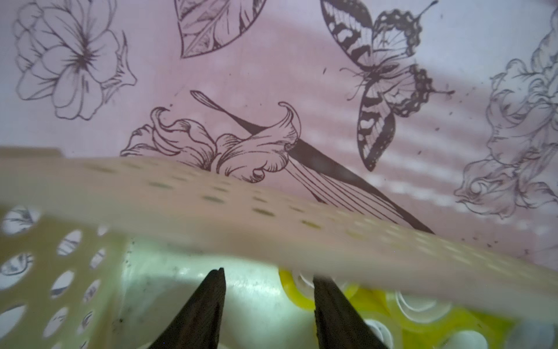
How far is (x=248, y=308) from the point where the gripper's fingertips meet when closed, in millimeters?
36

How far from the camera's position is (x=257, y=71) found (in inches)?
4.07

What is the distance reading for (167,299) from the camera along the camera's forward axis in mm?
110

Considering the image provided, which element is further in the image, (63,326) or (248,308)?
(248,308)

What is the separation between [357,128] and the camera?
112 millimetres

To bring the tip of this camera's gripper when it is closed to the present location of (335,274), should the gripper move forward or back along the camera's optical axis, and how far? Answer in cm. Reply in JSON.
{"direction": "back", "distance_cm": 2.4}

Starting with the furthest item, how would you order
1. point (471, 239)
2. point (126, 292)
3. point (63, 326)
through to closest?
point (471, 239) → point (126, 292) → point (63, 326)

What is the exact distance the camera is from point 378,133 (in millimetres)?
114

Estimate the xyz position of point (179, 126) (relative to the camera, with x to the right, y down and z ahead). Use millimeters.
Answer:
(-47, -22, 103)

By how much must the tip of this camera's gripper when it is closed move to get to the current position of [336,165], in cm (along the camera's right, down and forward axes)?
(3.8, -5.4, 1.8)

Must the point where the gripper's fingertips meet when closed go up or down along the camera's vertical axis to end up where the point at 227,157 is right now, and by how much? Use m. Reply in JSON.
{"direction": "up", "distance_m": 0.058}

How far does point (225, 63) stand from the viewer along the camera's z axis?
0.332 ft

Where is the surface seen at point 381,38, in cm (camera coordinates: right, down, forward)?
(6.2, -6.9, 10.8)

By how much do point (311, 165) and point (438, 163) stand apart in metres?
0.081

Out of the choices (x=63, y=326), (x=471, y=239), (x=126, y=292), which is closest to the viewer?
(x=63, y=326)

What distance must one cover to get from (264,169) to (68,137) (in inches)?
3.91

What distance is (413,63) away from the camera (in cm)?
11.1

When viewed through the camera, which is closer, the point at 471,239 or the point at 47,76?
the point at 47,76

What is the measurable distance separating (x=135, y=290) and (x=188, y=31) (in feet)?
0.432

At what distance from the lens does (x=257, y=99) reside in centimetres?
10.5

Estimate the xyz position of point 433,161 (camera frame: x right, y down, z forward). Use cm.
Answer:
(10.0, -0.6, 12.0)

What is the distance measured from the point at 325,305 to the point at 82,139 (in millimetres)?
135

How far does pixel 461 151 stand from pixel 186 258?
0.574ft

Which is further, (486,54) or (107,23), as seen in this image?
(486,54)

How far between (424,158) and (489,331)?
0.100m

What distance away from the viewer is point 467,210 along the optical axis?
4.97 inches

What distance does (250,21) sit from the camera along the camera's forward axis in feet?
0.329
